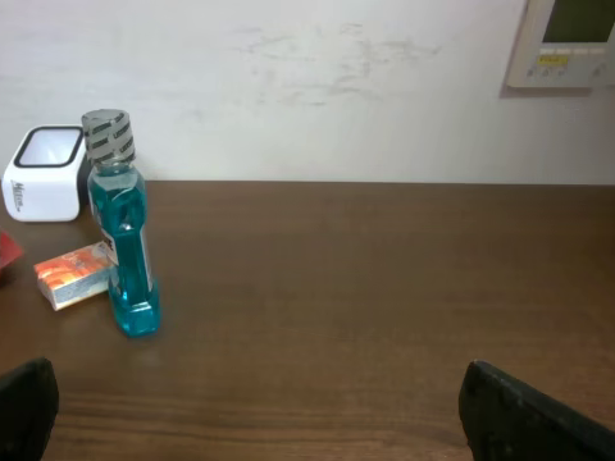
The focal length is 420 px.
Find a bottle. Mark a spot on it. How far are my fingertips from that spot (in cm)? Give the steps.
Where the fingertips would meet: at (255, 382), depth: about 9.5 cm
Bottle: at (115, 183), depth: about 27.9 cm
Ahead = object depth - fingertip depth = 27.9 - 9.5 = 18.4 cm
Right of the fingertips: about -9.4 cm
Down from the fingertips: about -6.5 cm
Total distance = sqrt(ahead^2 + right^2 + down^2) = sqrt(18.4^2 + (-9.4)^2 + (-6.5)^2) = 21.7 cm
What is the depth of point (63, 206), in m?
0.50
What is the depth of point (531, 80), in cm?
53.7
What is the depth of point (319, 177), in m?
0.63
